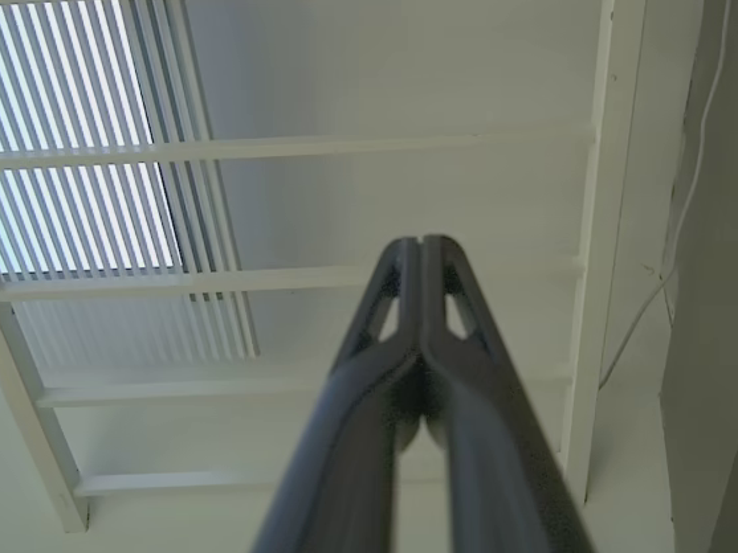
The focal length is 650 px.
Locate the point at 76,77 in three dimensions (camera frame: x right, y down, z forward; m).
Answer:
(-0.437, -0.298, 0.962)

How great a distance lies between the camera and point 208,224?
1.099m

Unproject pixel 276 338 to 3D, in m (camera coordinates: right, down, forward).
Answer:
(-0.164, 0.109, 1.197)

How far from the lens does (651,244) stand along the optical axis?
1.077 metres

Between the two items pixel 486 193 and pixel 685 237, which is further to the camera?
pixel 486 193

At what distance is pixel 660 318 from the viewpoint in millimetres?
1085

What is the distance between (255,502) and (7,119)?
0.789 meters

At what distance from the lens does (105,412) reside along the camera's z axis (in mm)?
1298

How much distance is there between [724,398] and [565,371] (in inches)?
8.35

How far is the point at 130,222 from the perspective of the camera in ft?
3.612

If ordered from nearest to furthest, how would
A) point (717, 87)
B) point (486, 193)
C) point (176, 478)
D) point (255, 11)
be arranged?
point (717, 87) → point (255, 11) → point (486, 193) → point (176, 478)

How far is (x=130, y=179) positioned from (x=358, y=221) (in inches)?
14.78

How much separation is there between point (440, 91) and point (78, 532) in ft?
3.384

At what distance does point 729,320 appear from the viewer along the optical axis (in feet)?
2.746

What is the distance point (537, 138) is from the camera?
76.2 centimetres

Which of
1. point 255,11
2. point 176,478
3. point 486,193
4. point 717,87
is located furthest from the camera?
point 176,478

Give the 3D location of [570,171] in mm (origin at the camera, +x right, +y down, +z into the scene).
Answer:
(332, -172, 1043)

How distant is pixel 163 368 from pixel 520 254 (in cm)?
68.3

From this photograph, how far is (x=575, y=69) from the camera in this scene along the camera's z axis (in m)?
0.949

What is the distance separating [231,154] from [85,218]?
0.439 meters

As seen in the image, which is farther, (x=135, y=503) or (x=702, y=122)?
(x=135, y=503)

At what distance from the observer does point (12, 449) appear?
133.0 centimetres

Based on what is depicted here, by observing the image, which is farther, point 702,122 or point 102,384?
point 102,384
